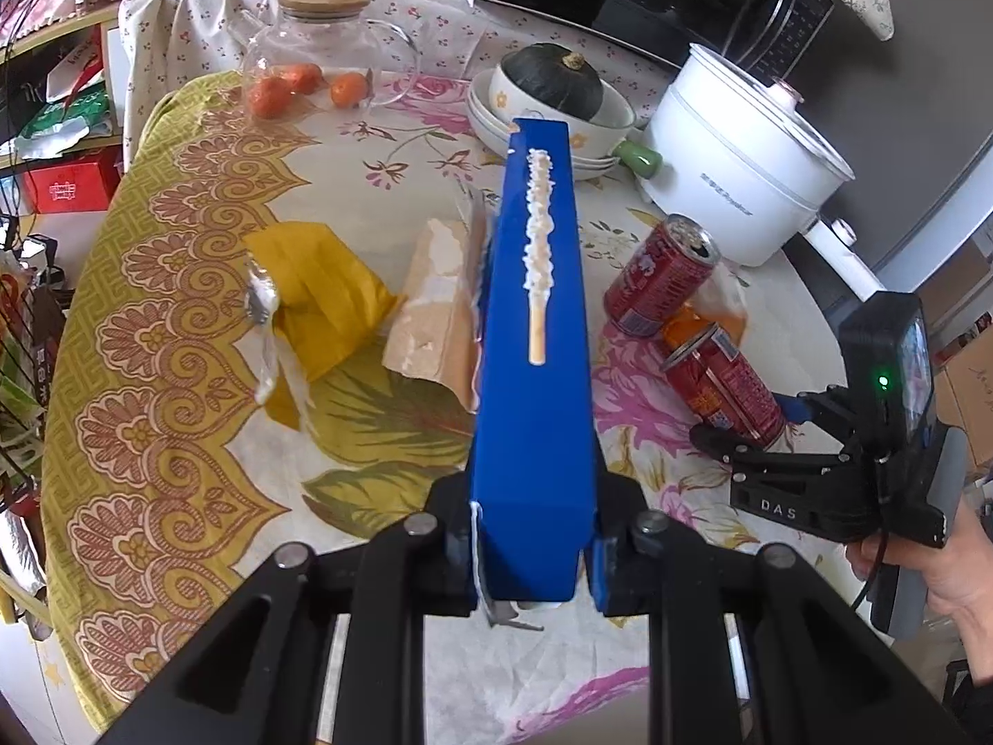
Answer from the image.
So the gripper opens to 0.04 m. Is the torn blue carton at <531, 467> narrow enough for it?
yes
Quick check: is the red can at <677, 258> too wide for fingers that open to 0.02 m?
yes
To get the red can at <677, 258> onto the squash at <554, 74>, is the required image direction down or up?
up
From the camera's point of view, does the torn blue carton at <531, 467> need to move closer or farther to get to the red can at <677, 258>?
farther
